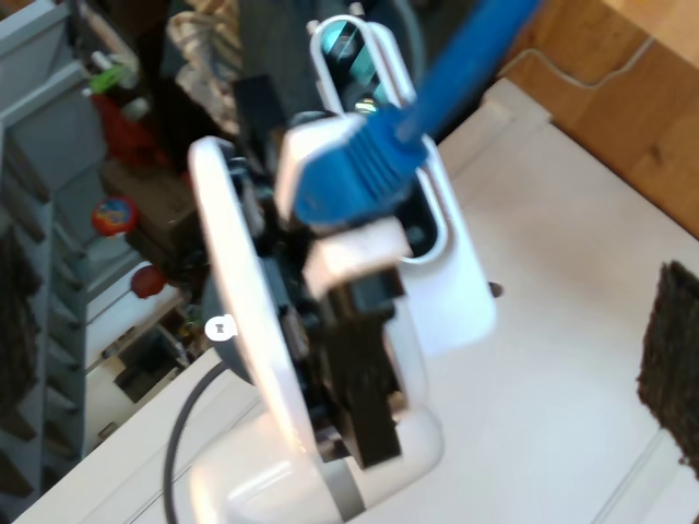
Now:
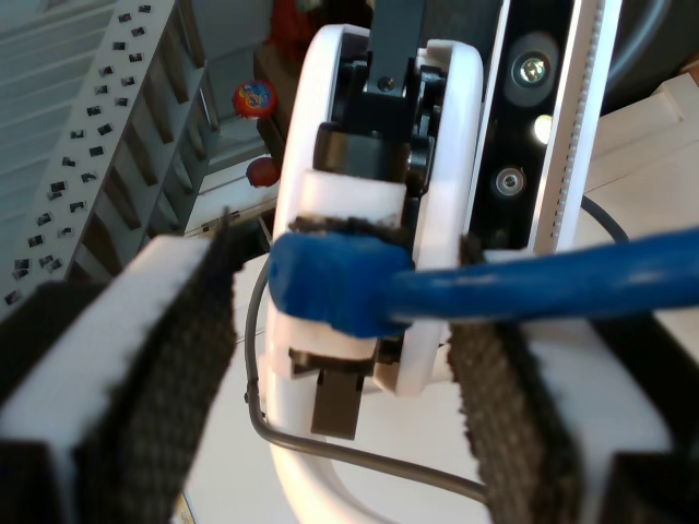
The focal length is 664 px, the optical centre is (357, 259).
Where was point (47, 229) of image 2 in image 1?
out of view
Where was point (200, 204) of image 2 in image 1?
[92, 334]
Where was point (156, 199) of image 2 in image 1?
[46, 347]
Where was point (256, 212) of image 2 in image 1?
[152, 321]
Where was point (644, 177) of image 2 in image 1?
[501, 180]
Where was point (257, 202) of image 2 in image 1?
[151, 312]
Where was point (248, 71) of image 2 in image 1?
[98, 190]
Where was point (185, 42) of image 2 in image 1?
[24, 183]
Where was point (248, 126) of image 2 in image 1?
[116, 242]
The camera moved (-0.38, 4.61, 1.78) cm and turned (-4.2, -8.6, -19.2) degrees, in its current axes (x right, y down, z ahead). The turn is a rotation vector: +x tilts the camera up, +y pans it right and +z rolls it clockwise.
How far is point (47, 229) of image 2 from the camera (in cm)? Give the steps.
Match in image 1: out of view, so can't triangulate
Estimated depth ≈ 233.0 cm
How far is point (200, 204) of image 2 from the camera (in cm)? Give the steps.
Match in image 1: (92, 334)
Lens distortion: small
Corrected for the turn = (92, 334) rotated by (4.2, 8.6, 19.2) degrees = (199, 213)
Disparity in y = 213 - 204 = 9 px, too small to triangulate
Estimated depth ≈ 353.4 cm
